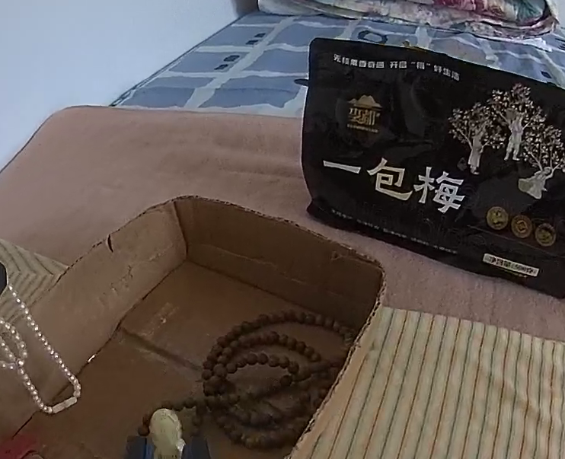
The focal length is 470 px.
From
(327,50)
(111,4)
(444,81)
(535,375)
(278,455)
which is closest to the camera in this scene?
(278,455)

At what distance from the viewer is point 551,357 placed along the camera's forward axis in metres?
0.279

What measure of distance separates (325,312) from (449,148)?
15.4 centimetres

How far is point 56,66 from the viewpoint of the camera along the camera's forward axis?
591mm

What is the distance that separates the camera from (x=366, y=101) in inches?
13.54

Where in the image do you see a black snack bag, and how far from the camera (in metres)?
(451, 173), 0.336 metres

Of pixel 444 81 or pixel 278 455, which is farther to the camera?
pixel 444 81

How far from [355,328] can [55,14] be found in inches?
22.96

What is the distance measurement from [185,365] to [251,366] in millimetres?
42

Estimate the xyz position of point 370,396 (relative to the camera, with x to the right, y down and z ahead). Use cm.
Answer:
(5.6, 9.5, 26.5)

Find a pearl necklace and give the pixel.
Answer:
(17, 349)

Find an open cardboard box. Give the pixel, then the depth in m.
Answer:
[124, 264], 0.308 m

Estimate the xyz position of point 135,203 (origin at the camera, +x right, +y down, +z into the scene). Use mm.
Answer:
(-138, -27, 433)

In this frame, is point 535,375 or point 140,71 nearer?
point 535,375

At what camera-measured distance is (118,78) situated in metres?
0.721

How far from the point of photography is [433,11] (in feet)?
3.107

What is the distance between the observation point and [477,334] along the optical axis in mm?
295

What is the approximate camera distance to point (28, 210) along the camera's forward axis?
0.436 metres

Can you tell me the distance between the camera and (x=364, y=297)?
0.277 metres

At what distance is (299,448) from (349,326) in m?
0.121
